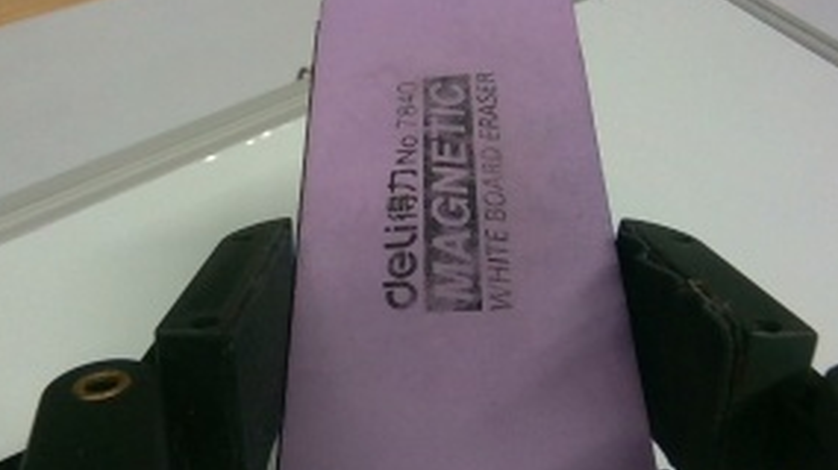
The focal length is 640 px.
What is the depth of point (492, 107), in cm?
9.9
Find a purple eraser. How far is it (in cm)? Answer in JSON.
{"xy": [468, 447], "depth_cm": 8.5}
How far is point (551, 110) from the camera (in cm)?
9.9
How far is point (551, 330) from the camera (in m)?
0.089
